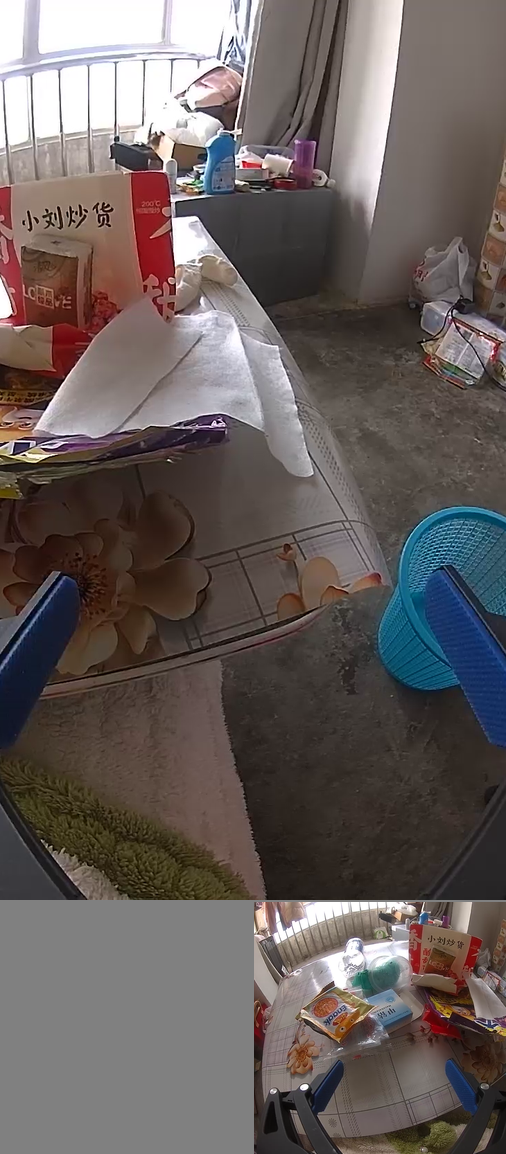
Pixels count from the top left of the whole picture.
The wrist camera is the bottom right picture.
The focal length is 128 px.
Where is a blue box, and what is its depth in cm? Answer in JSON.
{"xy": [391, 1009], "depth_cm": 20.7}
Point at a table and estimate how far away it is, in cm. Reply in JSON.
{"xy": [373, 1100], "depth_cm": 15.3}
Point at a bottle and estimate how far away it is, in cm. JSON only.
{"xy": [352, 955], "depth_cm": 27.8}
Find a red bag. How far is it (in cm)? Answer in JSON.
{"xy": [465, 953], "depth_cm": 22.9}
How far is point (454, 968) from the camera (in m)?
0.257
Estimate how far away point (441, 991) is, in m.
0.258
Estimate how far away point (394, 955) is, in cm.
20.9
